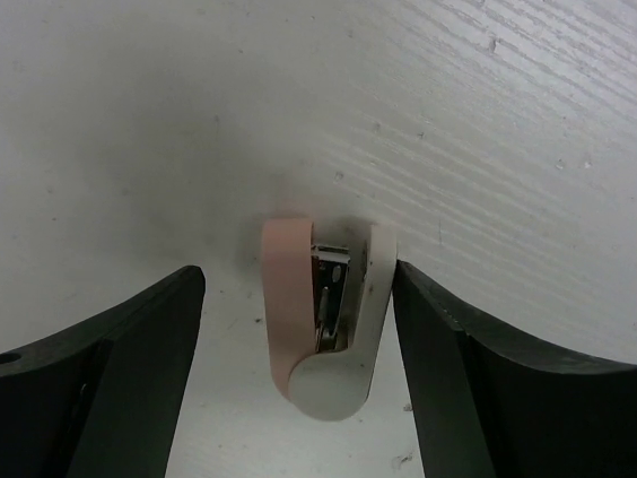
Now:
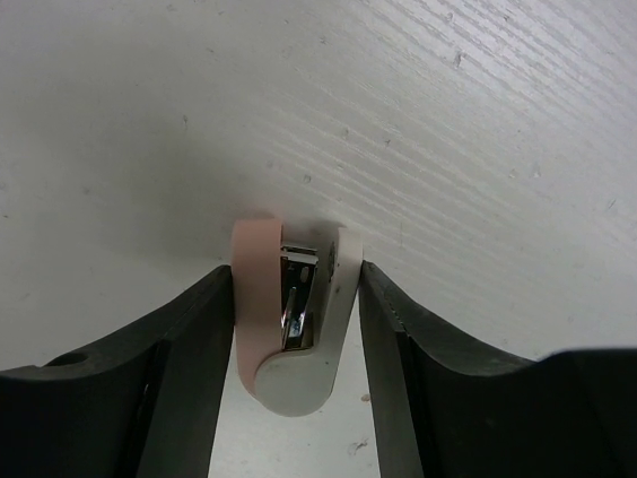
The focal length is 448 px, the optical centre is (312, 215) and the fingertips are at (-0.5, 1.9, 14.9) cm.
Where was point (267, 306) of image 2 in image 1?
[298, 307]
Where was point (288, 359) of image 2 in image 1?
[322, 362]
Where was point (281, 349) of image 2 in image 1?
[315, 351]
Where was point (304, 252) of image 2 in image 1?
[336, 251]
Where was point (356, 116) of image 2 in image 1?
[387, 110]
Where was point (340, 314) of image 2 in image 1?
[374, 315]
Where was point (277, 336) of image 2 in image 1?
[310, 337]
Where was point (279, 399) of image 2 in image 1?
[314, 403]
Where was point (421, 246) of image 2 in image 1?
[462, 245]
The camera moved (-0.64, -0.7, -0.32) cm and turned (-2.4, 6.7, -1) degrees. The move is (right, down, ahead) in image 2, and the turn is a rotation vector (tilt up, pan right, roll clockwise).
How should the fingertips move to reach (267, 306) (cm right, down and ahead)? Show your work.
Match in image 1: (298, 307)
Lens distortion: small
With the camera's turn undone = (298, 307) rotated by (2.4, -6.7, 1) degrees = (244, 288)
Shift in x = 244 − 267 = -23 px
Pixels from centre = 244 − 312 = -68 px
Depth = (focal length × move right − pixels from centre × move ahead) ÷ shift = (448 × (-0.64) − (-68) × (-0.32)) ÷ (-23) = (-286.72 − 21.76) ÷ (-23) = -308.48 ÷ (-23) = 13.4 cm
Right of the camera = (x − centre x) × depth ÷ focal length = (267 − 312) × 13.4 ÷ 448 = -1.3 cm
Down from the camera = (y − centre y) × depth ÷ focal length = (306 − 215) × 13.4 ÷ 448 = 2.7 cm
Offset = (right, down, depth) − fingertips = (-1.3, 2.7, 13.4) − (-0.5, 1.9, 14.9) = (-0.8, 0.8, -1.5) cm
Between the fingers? yes
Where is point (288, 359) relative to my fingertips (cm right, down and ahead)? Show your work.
Match in image 1: (322, 362)
Lens distortion: small
With the camera's turn undone = (322, 362) rotated by (2.4, -6.7, 1) degrees = (267, 342)
Shift in x = 267 − 288 = -21 px
Pixels from centre = 267 − 312 = -45 px
Depth = (focal length × move right − pixels from centre × move ahead) ÷ shift = (448 × (-0.64) − (-45) × (-0.32)) ÷ (-21) = (-286.72 − 14.4) ÷ (-21) = -301.12 ÷ (-21) = 14.3 cm
Right of the camera = (x − centre x) × depth ÷ focal length = (288 − 312) × 14.3 ÷ 448 = -0.8 cm
Down from the camera = (y − centre y) × depth ÷ focal length = (359 − 215) × 14.3 ÷ 448 = 4.6 cm
Offset = (right, down, depth) − fingertips = (-0.8, 4.6, 14.3) − (-0.5, 1.9, 14.9) = (-0.3, 2.7, -0.6) cm
Between the fingers? maybe
